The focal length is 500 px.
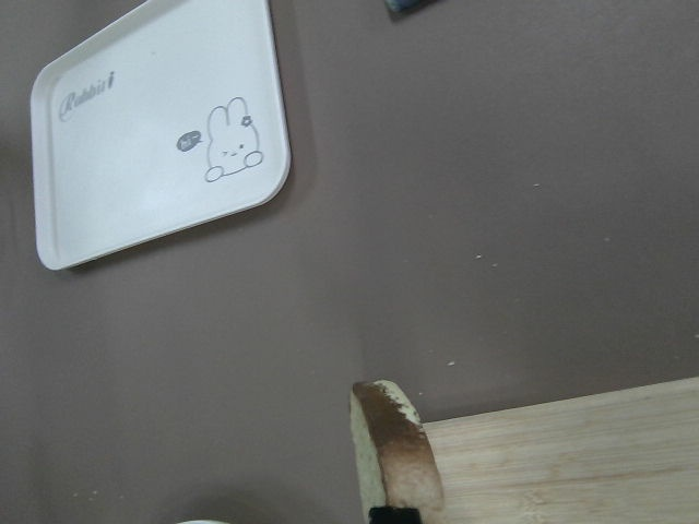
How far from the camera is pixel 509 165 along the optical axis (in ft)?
1.009

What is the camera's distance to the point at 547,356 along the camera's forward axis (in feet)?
0.945

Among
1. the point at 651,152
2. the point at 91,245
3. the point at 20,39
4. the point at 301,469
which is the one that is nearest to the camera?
the point at 651,152

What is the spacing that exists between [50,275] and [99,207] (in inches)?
3.83

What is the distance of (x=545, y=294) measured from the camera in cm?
29.2

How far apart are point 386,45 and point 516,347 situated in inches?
8.76

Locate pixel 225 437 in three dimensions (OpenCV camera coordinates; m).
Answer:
(-0.097, 0.137, 0.391)

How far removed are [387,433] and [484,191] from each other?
0.214 metres

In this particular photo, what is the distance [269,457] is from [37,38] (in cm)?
52.9

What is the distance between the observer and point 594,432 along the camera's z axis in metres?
0.256

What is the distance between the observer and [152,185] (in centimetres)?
45.4

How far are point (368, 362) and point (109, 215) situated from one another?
0.299 meters

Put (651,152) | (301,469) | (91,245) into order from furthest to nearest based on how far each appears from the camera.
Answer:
(91,245) → (301,469) → (651,152)

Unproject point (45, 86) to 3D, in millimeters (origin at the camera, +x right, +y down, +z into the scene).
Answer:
(-326, -186, 538)

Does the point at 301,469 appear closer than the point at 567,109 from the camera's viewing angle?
No

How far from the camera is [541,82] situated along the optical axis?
0.994ft

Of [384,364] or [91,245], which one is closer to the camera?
[384,364]

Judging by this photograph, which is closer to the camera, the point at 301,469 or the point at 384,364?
the point at 384,364

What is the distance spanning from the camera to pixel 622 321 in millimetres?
272

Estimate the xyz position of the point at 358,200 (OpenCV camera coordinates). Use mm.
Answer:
(6, -42, 354)

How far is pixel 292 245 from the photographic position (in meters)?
0.377

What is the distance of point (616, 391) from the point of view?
10.50 inches

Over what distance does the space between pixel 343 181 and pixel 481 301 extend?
0.423 ft
